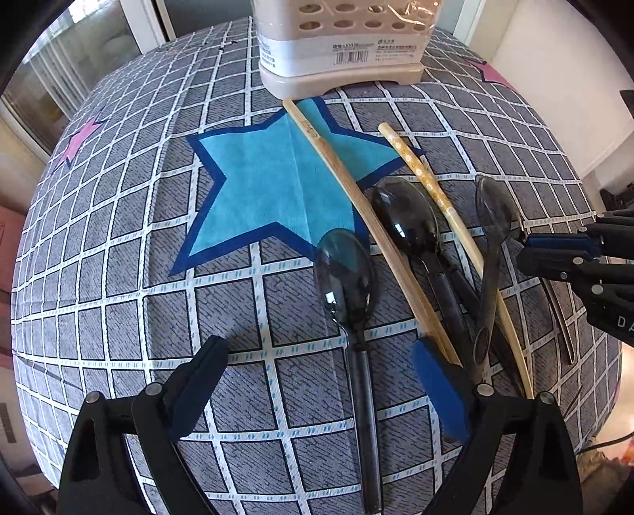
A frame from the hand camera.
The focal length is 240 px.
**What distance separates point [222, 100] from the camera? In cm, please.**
16.4 cm

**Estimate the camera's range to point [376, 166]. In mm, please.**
143 mm

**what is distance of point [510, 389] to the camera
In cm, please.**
10.5 cm

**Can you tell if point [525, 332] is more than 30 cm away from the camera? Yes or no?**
No

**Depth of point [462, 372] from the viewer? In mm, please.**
76 mm

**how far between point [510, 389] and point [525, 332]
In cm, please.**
3.8 cm

